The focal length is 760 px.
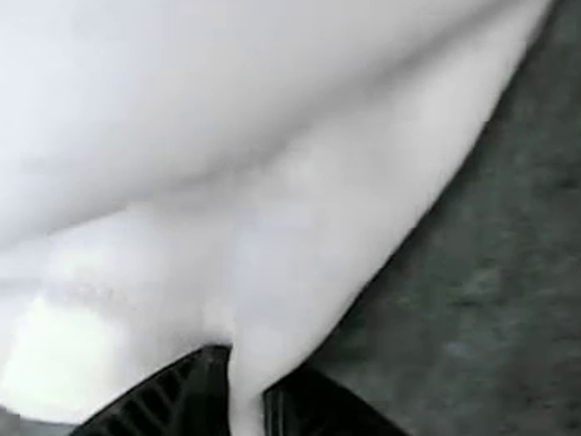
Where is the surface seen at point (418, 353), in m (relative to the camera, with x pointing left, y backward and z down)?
(-0.021, -0.123, 0.022)

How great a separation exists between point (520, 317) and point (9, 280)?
82mm

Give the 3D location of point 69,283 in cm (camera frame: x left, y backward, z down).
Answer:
(3.5, -12.0, 1.0)

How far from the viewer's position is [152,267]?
118 mm

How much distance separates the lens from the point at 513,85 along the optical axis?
103 millimetres

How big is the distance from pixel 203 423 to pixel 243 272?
2.5 cm

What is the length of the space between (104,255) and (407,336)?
1.97 inches

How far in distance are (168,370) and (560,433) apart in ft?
0.221

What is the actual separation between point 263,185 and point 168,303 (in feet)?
0.085

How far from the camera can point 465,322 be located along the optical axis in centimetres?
12.1

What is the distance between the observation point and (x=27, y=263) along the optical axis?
11.9 centimetres

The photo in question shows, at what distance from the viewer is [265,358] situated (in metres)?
0.119

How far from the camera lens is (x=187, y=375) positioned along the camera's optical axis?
0.394 ft

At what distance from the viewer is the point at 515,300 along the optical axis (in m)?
0.119

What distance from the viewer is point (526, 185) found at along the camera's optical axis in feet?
0.363

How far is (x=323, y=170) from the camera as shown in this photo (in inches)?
4.25

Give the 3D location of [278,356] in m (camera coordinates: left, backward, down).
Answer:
(0.002, -0.118, 0.022)

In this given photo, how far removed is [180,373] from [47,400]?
0.024m
